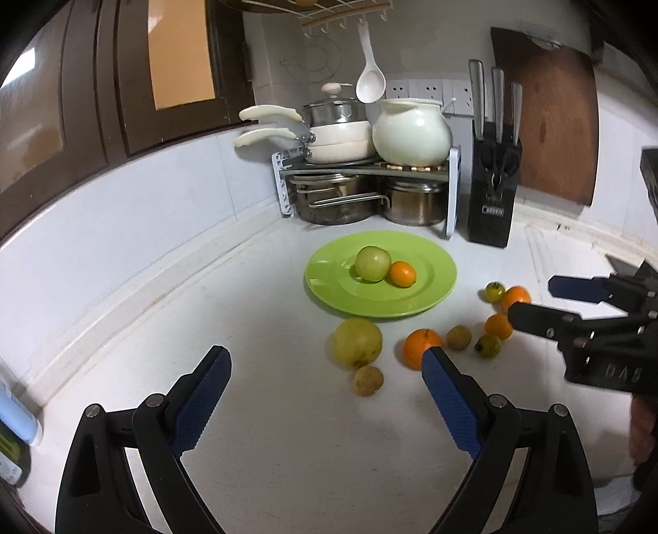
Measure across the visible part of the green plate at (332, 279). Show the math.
Actual size ~ 21.6 cm
Edges: (304, 274), (456, 274)
Size in pixels = 456 - 304 = 152 px
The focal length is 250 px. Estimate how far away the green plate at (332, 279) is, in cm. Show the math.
Distance = focal length * actual size / size in pixels = 250 * 21.6 / 152 = 35.5 cm
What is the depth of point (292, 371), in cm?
25.1
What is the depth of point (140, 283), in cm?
35.8
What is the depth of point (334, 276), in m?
0.370
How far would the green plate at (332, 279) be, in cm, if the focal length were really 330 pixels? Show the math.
Distance = focal length * actual size / size in pixels = 330 * 21.6 / 152 = 46.9 cm
